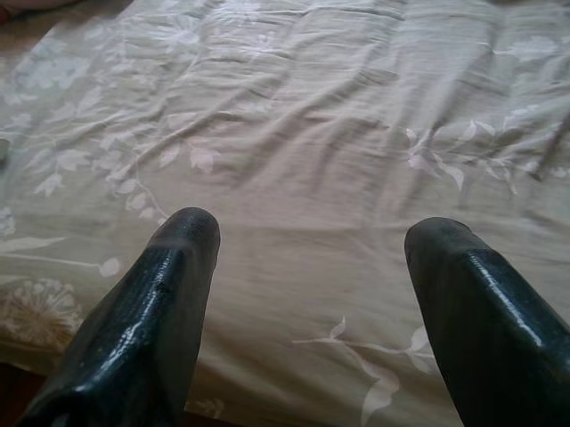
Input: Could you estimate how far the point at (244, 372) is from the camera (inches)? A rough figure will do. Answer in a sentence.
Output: The distance from the camera to the point at (244, 372) comes out to 12 inches.
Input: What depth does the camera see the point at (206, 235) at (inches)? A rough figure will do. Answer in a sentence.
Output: Relative to the camera, the point at (206, 235) sits at a depth of 4 inches.
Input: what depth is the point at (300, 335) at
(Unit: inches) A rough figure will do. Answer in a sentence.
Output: From the lens, the point at (300, 335) is about 12 inches away.
